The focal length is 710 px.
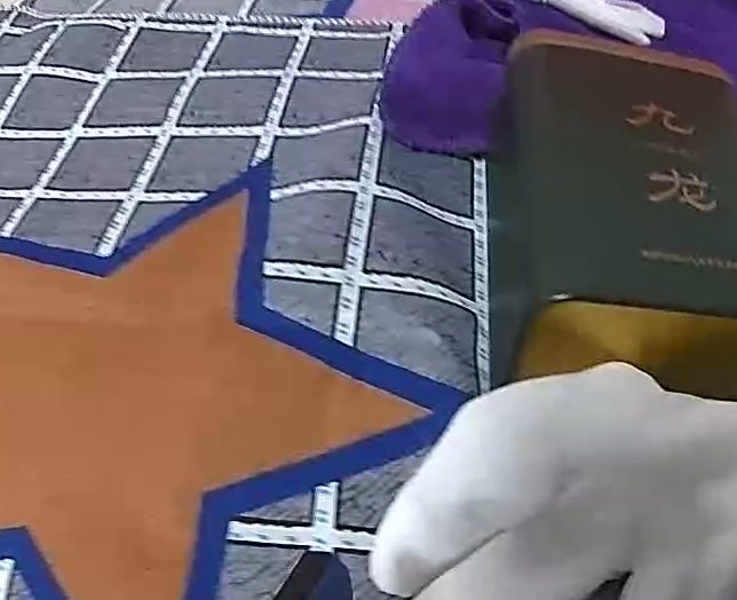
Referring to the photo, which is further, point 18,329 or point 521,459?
point 18,329

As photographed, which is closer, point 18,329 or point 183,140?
point 18,329

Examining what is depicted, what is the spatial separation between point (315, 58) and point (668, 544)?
0.253 metres

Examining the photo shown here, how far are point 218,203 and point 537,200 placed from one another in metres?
0.121

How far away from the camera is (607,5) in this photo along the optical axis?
32.1cm

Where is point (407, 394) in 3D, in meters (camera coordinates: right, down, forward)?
(0.011, 0.026, 0.192)

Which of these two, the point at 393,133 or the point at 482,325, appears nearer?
the point at 482,325

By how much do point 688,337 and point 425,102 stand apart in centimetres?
13.9

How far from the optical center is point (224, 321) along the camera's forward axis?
20.6 cm

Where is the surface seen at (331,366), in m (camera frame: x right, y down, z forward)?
(-0.011, 0.018, 0.197)

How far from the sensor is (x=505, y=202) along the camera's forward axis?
0.191 m

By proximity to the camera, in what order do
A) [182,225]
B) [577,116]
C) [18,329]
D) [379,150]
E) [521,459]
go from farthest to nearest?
[379,150] → [182,225] → [18,329] → [577,116] → [521,459]

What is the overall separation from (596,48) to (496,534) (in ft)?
0.520

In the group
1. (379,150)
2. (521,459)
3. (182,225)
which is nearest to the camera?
(521,459)

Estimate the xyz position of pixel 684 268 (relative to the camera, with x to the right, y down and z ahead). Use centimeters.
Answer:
(7.0, -0.8, 14.5)

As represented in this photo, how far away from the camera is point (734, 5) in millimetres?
374

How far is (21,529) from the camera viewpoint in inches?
6.45

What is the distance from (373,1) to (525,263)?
242 mm

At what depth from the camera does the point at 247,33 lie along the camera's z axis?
1.042 feet

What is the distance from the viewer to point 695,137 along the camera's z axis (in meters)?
0.179

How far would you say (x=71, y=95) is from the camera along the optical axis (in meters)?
0.285

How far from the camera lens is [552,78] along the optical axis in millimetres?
196
